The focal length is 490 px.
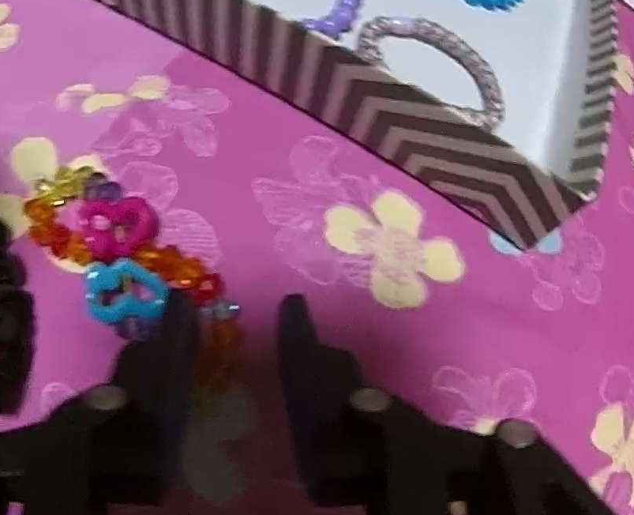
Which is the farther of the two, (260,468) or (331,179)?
(331,179)

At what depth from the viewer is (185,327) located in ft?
0.339

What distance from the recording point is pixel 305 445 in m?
0.079

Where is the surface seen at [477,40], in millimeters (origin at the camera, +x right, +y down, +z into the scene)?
(77, -95, 197)

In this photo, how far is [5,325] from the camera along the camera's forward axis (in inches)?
4.26

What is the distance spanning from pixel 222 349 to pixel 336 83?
8.4cm

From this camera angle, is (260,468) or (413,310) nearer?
(260,468)

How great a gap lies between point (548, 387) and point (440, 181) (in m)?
0.078

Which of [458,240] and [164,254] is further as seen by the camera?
[458,240]

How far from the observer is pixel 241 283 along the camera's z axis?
0.446 feet

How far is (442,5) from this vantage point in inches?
7.96

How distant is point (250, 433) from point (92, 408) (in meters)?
0.056

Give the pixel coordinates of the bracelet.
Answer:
[114,255]

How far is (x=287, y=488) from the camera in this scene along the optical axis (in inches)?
4.64

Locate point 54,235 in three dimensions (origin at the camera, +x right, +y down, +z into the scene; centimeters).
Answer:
(-7.4, -0.4, 12.3)

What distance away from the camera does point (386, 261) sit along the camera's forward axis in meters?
0.148

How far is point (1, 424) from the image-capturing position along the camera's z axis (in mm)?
105

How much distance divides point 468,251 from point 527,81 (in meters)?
0.095
